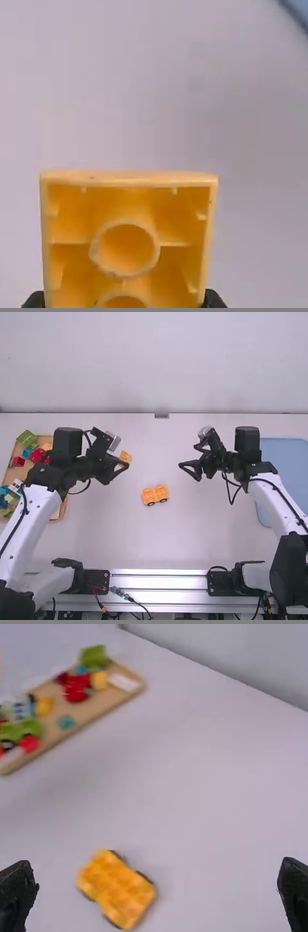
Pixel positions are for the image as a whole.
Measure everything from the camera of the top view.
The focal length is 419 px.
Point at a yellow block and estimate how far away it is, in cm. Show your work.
Location: (123, 210)
Opposite edges: (44, 277), (206, 279)
Size in the image = sqrt((206 - 44)**2 + (279 - 277)**2) = 162 px
Real size ~ 3.2 cm
Distance from the camera = focal length * real size / size in the image = 419 * 3.2 / 162 = 8.3 cm
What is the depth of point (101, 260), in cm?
7.9
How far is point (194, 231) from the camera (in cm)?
8.0
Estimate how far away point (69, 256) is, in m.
0.08
